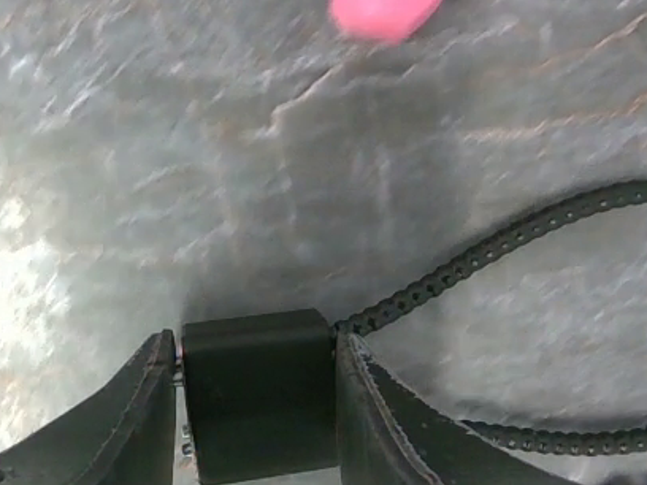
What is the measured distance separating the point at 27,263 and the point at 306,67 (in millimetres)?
77

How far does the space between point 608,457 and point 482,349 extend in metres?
0.041

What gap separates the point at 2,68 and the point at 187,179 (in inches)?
1.85

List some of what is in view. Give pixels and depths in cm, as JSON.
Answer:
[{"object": "black block", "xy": [257, 395], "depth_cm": 14.3}]

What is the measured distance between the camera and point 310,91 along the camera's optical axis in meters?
0.149

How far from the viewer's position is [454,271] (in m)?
0.155

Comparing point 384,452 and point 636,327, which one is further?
point 636,327

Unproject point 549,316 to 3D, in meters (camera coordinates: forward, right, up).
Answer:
(0.160, 0.051, -0.017)

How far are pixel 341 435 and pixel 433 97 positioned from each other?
7.3 centimetres

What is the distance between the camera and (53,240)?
0.152 meters

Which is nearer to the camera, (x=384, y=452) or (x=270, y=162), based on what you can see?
(x=384, y=452)

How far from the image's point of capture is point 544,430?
0.164m

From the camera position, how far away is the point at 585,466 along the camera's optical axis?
167mm

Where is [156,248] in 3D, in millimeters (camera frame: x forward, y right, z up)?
(153, -38, -1)

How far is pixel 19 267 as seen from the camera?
0.501 feet

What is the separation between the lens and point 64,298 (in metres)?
0.154

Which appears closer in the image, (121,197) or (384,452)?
(384,452)

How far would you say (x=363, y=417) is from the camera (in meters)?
0.100
